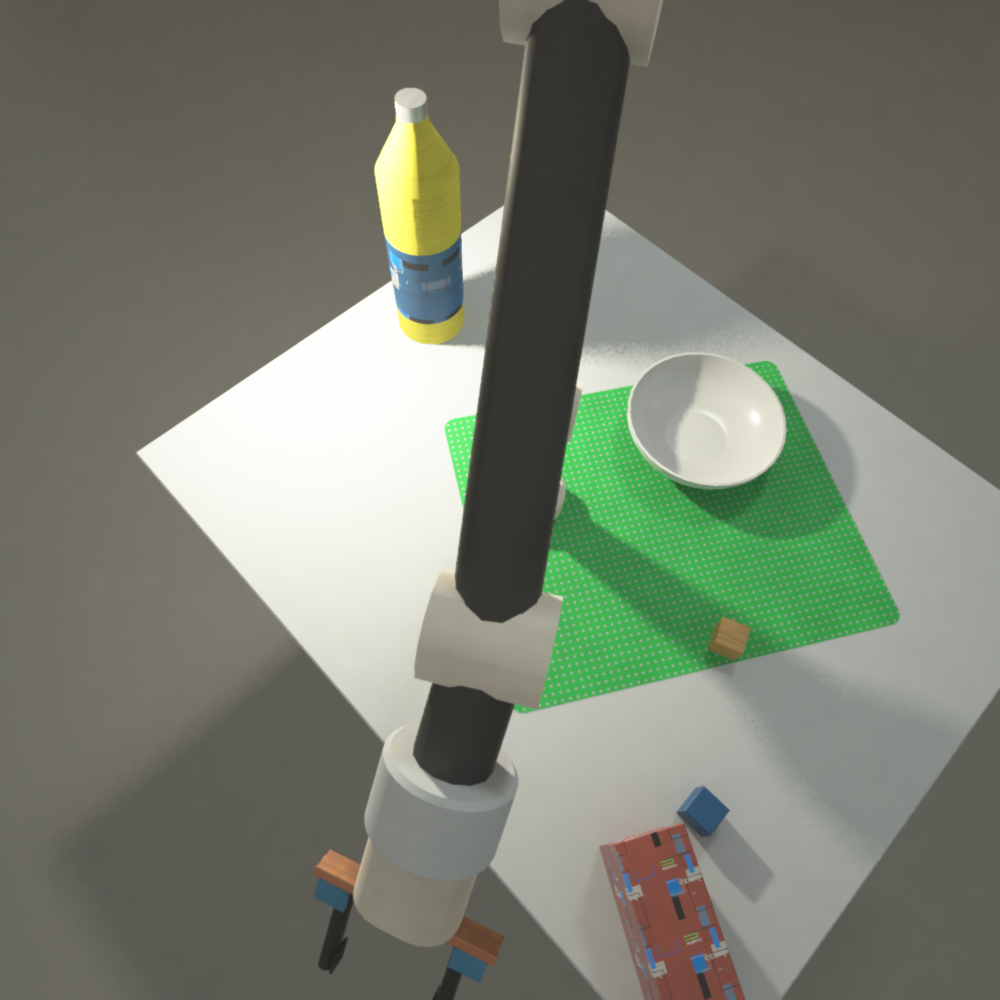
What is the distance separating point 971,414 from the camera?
1953 millimetres

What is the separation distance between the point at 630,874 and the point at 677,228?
2067 millimetres

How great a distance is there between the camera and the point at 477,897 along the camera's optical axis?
1414 millimetres

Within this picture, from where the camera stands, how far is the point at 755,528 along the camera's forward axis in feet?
2.72

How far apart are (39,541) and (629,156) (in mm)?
2086

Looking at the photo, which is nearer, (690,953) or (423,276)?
(690,953)

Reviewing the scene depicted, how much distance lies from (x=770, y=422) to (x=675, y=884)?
52.1 cm

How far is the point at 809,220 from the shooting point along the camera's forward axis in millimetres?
2270

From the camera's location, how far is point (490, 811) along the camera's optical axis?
34.6cm

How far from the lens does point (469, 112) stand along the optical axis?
246.6cm

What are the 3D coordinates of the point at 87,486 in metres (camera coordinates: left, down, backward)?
(1.034, -0.034, -1.797)

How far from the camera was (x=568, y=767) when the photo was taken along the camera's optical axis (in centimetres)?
71.0

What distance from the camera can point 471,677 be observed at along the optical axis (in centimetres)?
33.3

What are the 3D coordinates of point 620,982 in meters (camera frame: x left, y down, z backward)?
(-0.106, 0.425, -0.631)

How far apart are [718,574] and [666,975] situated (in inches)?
15.54

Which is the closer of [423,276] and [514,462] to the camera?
[514,462]

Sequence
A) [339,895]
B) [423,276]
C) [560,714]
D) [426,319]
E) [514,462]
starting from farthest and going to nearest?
[426,319] > [423,276] > [560,714] > [339,895] > [514,462]
